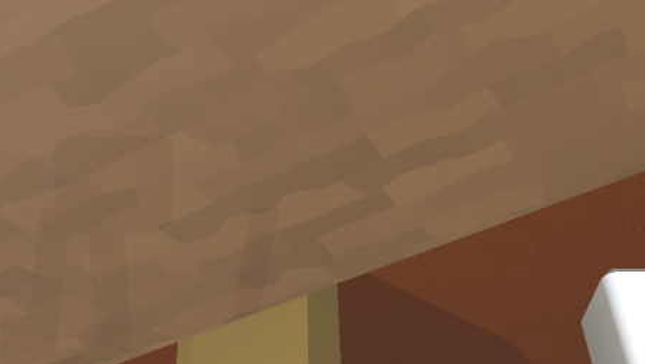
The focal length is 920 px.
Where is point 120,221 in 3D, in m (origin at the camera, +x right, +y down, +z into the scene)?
(-0.135, 0.026, 0.613)

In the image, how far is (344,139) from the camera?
558mm

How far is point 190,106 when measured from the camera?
532mm

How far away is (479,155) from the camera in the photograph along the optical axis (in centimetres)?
57.2

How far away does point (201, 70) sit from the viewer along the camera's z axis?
511 millimetres

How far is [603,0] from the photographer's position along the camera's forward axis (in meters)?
0.483

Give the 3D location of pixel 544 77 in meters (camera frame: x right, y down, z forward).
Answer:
(0.125, -0.059, 0.523)

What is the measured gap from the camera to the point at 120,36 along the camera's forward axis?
1.611ft

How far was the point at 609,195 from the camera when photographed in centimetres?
161.9

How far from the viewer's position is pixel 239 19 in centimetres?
48.4

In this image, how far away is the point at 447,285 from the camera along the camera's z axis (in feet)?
5.960

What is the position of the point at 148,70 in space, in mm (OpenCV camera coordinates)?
(-97, -62, 510)
